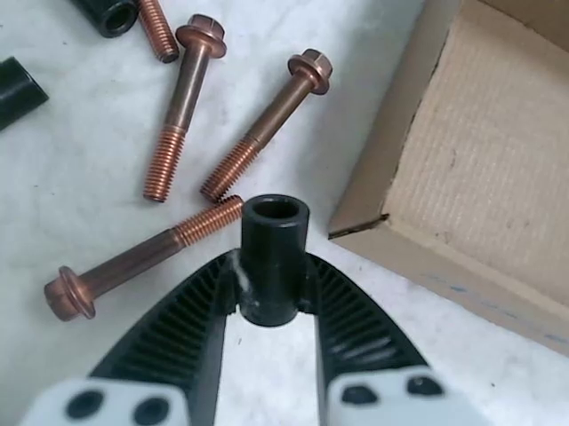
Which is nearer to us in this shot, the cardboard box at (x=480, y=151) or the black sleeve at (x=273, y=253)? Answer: The black sleeve
